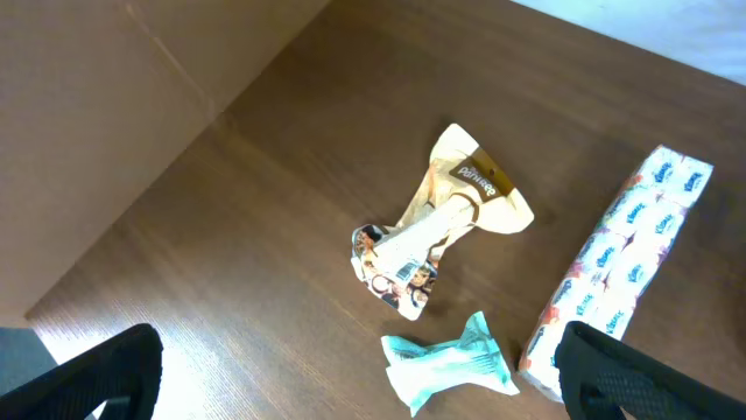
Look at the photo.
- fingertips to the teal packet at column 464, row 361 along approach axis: 19 centimeters
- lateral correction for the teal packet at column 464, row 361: 9 centimeters to the right
